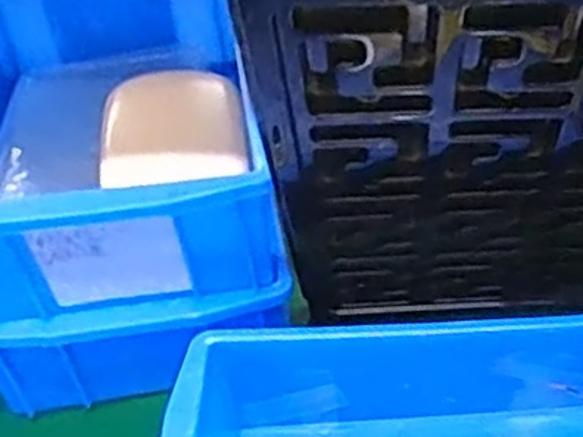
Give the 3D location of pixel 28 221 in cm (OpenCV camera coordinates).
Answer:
(-8.6, 0.3, 32.0)

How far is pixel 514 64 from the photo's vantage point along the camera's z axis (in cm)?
25.3

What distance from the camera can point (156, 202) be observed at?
0.323m

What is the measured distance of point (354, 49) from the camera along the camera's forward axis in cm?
25.3

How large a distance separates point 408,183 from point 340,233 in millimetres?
46

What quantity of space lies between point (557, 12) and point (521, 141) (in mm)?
61

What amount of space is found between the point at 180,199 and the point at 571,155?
0.470 ft

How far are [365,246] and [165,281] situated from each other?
8.2cm

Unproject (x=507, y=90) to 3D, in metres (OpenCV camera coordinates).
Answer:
(0.068, -0.041, 0.263)

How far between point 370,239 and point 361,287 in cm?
6.1

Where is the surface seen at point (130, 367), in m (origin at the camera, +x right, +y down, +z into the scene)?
(-0.069, 0.068, 0.401)

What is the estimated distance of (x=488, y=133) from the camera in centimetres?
28.0

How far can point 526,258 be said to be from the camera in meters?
0.368

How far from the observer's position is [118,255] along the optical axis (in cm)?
34.9

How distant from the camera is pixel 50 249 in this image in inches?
13.54

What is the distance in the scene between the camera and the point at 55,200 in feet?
1.051

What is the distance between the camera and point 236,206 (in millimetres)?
333

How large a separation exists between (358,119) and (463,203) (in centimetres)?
7.1
